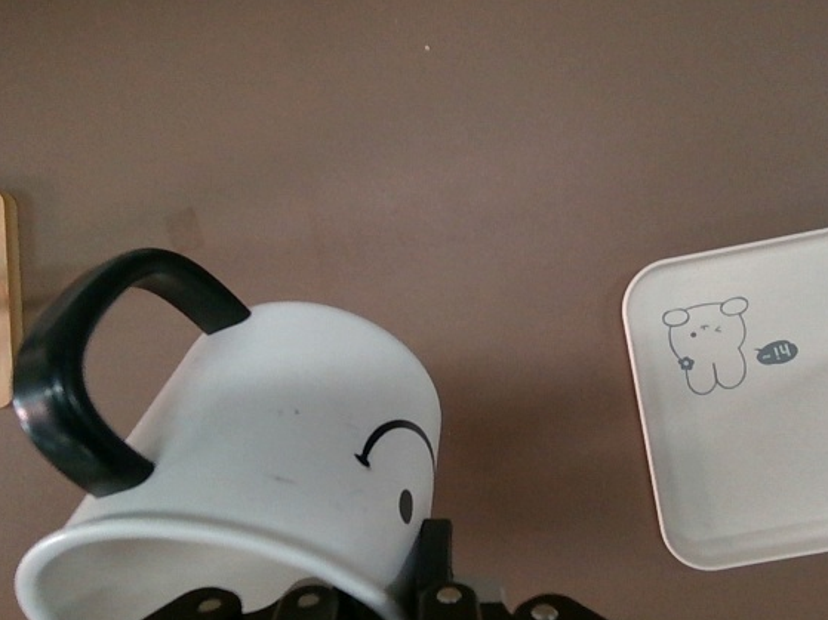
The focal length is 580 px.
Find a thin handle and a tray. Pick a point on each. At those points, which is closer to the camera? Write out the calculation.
Thin handle: pixel (61, 419), depth ≈ 10.3 cm
Tray: pixel (772, 367), depth ≈ 39.5 cm
Comparison: 10.3 < 39.5
Closer to the camera: thin handle
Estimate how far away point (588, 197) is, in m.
0.40
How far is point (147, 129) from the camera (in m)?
0.41
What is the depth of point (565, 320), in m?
0.40
